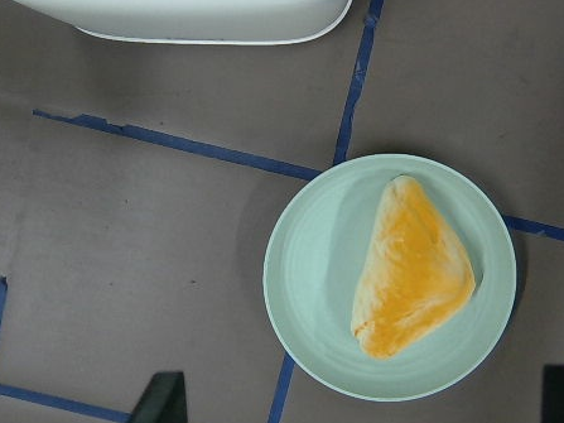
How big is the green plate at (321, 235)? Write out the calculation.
Actual span ≈ 20.1 cm
Edges: (264, 277), (515, 277)
Span in pixels = 515 - 264 = 251 px
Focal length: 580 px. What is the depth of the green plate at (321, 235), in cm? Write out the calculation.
Depth = focal length × actual span / span in pixels = 580 × 20.1 / 251 = 46.4 cm
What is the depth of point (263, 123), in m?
0.473
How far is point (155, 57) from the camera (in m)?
0.468
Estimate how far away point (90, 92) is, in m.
0.470
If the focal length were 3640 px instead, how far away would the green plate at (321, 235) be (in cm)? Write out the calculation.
Depth = focal length × actual span / span in pixels = 3640 × 20.1 / 251 = 291.5 cm
